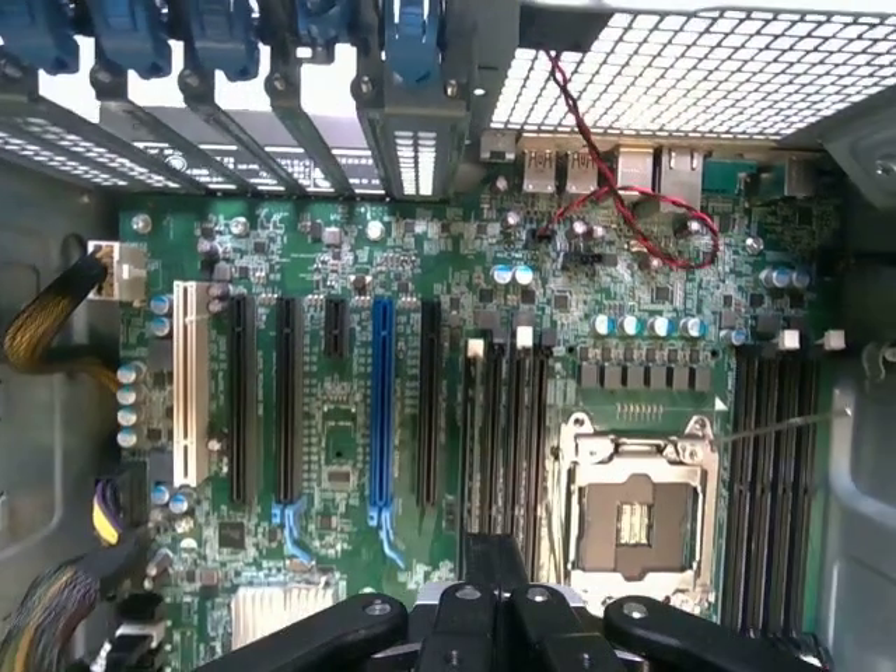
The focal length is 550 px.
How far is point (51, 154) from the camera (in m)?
0.177
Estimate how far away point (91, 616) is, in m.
0.229
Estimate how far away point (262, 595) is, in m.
0.242
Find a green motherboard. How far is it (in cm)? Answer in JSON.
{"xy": [630, 343], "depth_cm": 24.9}
